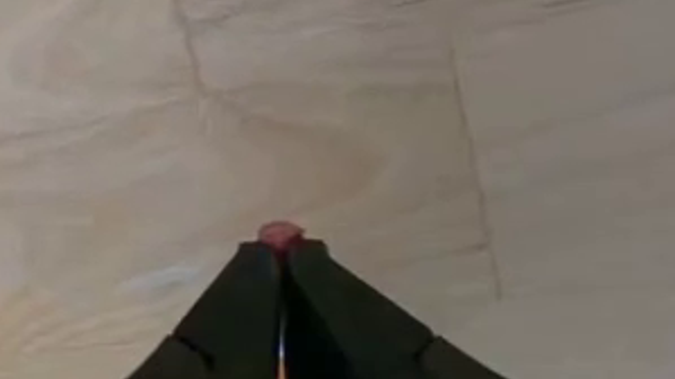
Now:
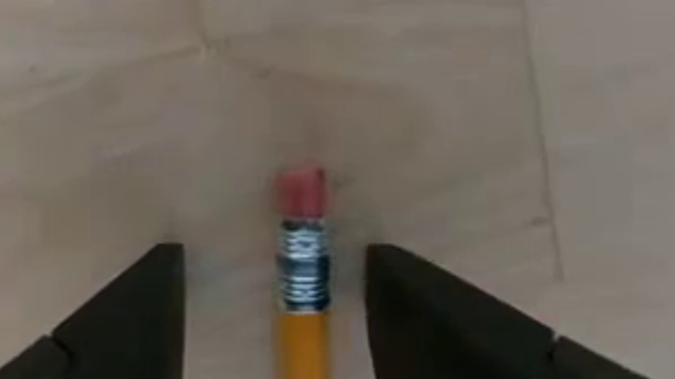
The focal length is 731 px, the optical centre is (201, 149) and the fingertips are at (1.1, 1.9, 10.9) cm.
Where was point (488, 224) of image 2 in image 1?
[436, 247]
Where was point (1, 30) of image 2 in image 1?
[63, 83]
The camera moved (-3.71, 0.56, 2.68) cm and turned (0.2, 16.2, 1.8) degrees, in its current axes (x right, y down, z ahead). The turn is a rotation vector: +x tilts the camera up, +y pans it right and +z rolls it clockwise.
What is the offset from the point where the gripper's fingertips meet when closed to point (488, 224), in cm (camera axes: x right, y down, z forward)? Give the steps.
In image 1: (436, 247)
Lens distortion: small
Corrected for the turn = (436, 247) rotated by (-0.2, -16.2, -1.8) degrees = (225, 241)
Parallax in x = 225 - 488 = -263 px
Pixels from centre = 225 - 201 = 24 px
Depth = (focal length * move right - pixels from centre * move ahead) / parallax = (731 * (-3.71) - 24 * 2.68) / (-263) = (-2712.01 - 64.32) / (-263) = -2776.33 / (-263) = 10.6 cm
Right of the camera = (x - centre x) * depth / focal length = (488 - 201) * 10.6 / 731 = 4.2 cm
Down from the camera = (y - centre y) * depth / focal length = (224 - 149) * 10.6 / 731 = 1.1 cm
Offset = (right, down, depth) - fingertips = (4.2, 1.1, 10.6) - (1.1, 1.9, 10.9) = (3.1, -0.8, -0.3) cm
Is that point where the fingertips would close? maybe
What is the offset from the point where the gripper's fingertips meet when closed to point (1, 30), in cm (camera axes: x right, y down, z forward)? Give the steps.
In image 1: (63, 83)
Lens distortion: small
Corrected for the turn = (63, 83) rotated by (-0.2, -16.2, -1.8) degrees = (-172, 87)
Parallax in x = -172 - 1 = -173 px
Pixels from centre = -172 - 201 = -373 px
Depth = (focal length * move right - pixels from centre * move ahead) / parallax = (731 * (-3.71) - (-373) * 2.68) / (-173) = (-2712.01 - (-999.64)) / (-173) = -1712.37 / (-173) = 9.9 cm
Right of the camera = (x - centre x) * depth / focal length = (1 - 201) * 9.9 / 731 = -2.7 cm
Down from the camera = (y - centre y) * depth / focal length = (30 - 149) * 9.9 / 731 = -1.6 cm
Offset = (right, down, depth) - fingertips = (-2.7, -1.6, 9.9) - (1.1, 1.9, 10.9) = (-3.8, -3.5, -1.0) cm
Is that point where the fingertips would close? no
